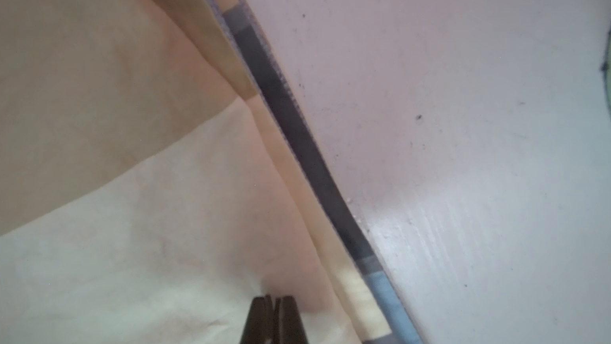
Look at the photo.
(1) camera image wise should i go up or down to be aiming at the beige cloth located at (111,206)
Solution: up
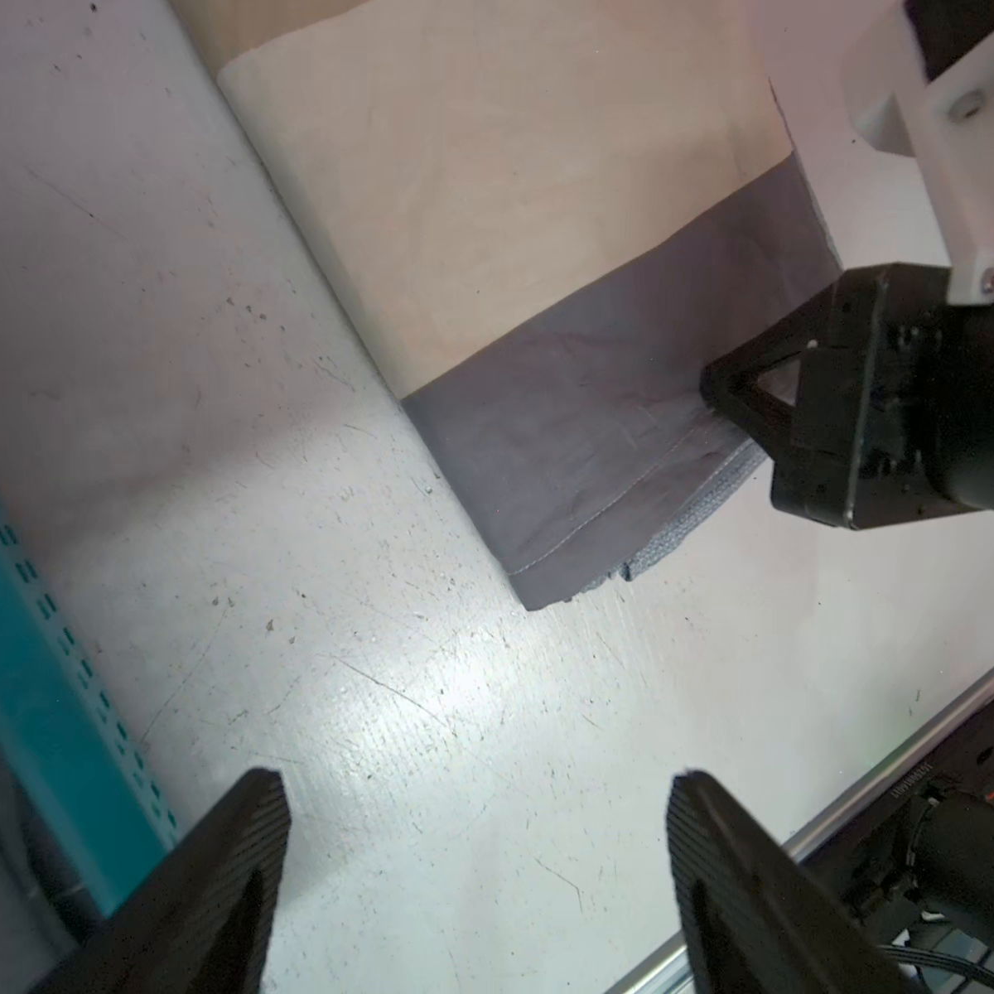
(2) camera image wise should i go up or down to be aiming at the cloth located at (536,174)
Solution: up
